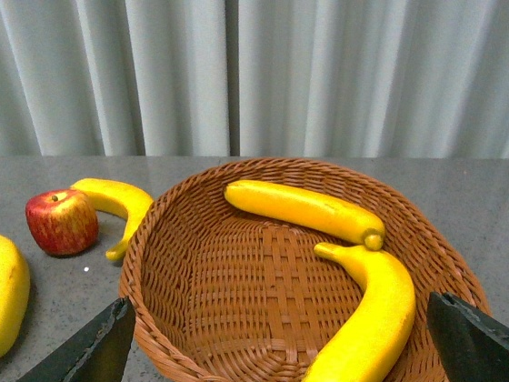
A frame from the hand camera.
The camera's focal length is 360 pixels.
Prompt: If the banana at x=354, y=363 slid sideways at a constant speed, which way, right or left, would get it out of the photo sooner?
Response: right

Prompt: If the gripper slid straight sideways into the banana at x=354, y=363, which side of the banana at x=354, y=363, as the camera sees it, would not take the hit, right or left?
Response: right

